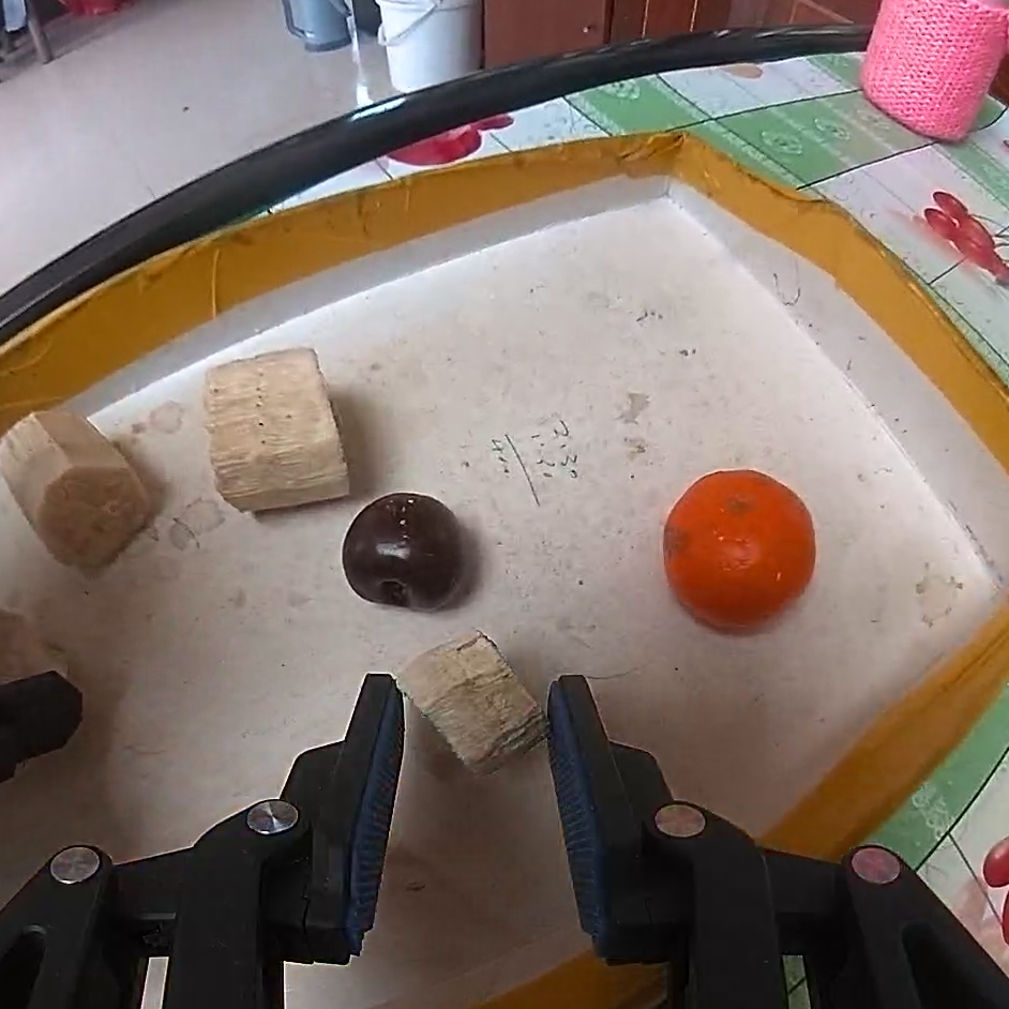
[request] From this camera angle, which side of the small orange fruit at column 737, row 537 should you avoid searching to find the dark fruit at column 404, row 551: left or right?
[reply] right
[request] After a horizontal mirror of the image, is the small orange fruit at column 737, row 537 found to the right or left of the dark fruit at column 404, row 551?
[reply] left
